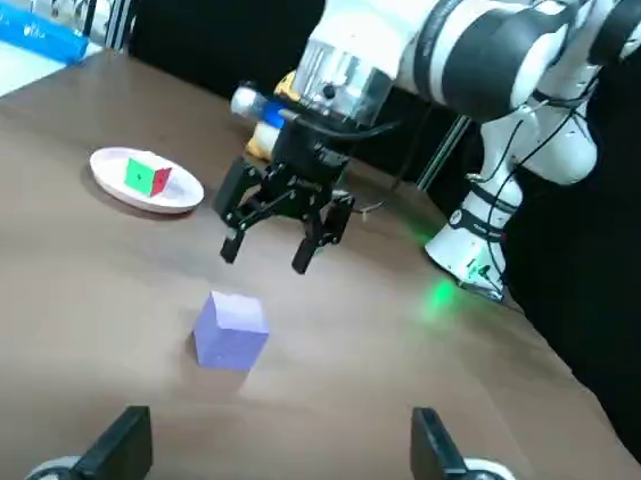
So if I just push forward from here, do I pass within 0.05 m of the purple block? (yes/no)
No
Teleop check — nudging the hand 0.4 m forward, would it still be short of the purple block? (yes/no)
No
